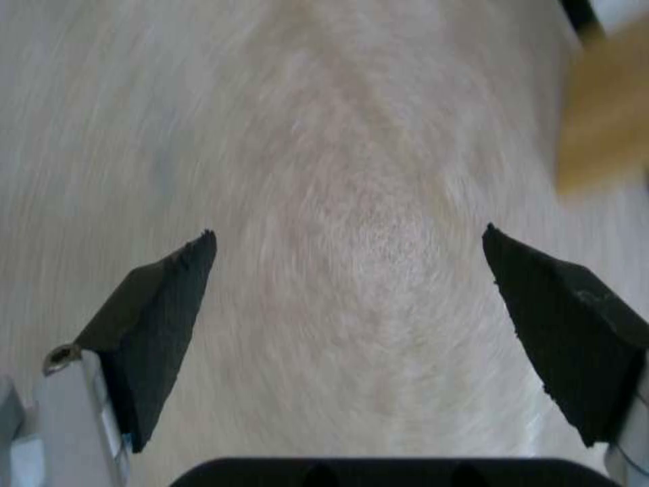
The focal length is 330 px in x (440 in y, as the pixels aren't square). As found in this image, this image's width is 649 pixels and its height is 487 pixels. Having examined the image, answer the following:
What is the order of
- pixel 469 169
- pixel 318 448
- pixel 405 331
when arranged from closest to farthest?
pixel 318 448 < pixel 405 331 < pixel 469 169

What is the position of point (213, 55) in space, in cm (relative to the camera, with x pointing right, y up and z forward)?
(-10.7, 13.9, 32.1)

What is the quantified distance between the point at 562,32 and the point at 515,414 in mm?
791

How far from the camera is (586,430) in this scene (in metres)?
0.080

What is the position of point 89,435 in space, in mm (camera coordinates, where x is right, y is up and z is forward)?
(-43, -26, 60)

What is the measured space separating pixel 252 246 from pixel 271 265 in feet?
0.076

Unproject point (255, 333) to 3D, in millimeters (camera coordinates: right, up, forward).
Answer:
(-63, -61, 302)

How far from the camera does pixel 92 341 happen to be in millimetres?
69

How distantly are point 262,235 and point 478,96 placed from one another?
18.24 inches

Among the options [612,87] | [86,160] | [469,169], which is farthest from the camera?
[612,87]

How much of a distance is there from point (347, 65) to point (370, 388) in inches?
11.64

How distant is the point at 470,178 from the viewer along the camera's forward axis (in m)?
0.526

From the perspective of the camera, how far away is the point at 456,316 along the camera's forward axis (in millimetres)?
460

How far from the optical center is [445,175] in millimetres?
494

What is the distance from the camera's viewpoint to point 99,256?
0.247 meters

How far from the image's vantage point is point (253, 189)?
1.059 ft

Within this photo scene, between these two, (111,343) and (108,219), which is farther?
(108,219)

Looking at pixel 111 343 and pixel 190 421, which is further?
pixel 190 421

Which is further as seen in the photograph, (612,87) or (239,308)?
(612,87)

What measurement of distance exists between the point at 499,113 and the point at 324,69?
39.4cm

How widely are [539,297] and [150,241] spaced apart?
0.877 ft

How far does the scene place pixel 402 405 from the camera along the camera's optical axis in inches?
15.10

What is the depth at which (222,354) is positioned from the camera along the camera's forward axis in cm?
28.4
